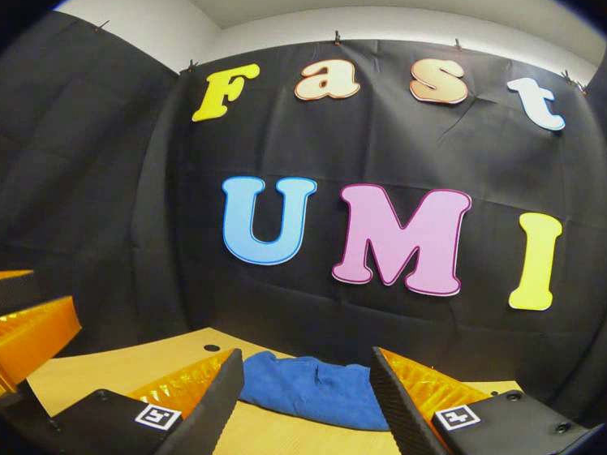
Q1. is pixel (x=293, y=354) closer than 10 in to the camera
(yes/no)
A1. No

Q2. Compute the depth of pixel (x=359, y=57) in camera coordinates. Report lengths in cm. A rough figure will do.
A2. It's 80 cm away.

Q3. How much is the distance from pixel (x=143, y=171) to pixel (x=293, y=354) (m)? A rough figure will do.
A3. Looks like 0.97 m.

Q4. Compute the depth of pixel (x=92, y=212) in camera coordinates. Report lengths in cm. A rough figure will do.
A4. Estimated at 76 cm.

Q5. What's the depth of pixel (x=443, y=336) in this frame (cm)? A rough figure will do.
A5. 58 cm or so.

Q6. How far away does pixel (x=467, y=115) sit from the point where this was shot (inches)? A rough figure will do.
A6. Roughly 25 in from the viewpoint.

